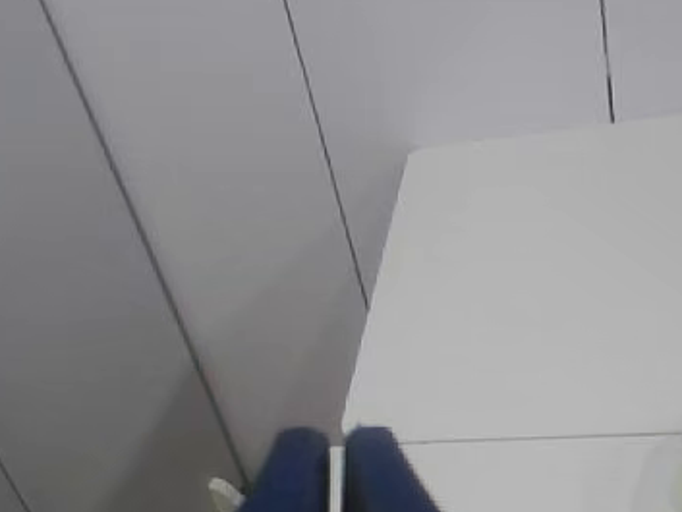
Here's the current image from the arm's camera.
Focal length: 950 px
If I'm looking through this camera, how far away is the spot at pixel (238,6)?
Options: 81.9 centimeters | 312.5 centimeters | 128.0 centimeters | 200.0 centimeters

128.0 centimeters

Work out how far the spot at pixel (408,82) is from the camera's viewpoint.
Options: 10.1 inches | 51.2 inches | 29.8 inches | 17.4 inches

51.2 inches

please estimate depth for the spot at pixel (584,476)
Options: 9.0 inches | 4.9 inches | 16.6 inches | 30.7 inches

30.7 inches

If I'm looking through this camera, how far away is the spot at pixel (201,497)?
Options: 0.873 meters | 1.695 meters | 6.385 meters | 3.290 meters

1.695 meters

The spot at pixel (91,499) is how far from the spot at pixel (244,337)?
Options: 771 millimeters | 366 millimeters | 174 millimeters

366 millimeters

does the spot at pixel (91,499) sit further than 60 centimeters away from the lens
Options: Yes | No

Yes

